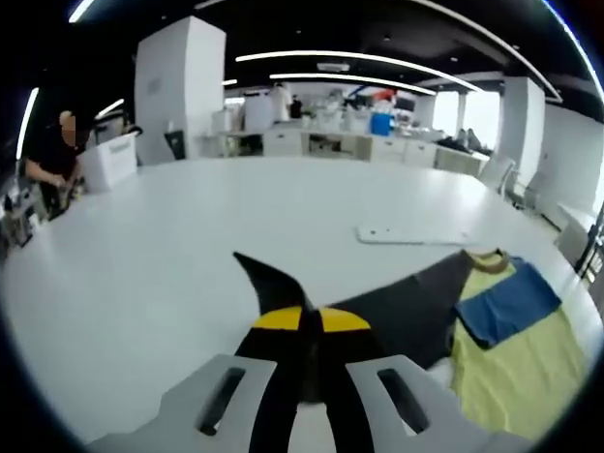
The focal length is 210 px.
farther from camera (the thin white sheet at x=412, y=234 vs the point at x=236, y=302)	thin white sheet at x=412, y=234
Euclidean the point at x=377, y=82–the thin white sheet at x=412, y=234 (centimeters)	731.3
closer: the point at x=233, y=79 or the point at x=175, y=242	point at x=175, y=242
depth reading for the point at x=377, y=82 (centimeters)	532.9
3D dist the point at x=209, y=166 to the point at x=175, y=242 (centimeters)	56.0
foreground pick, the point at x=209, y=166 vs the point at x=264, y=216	point at x=264, y=216
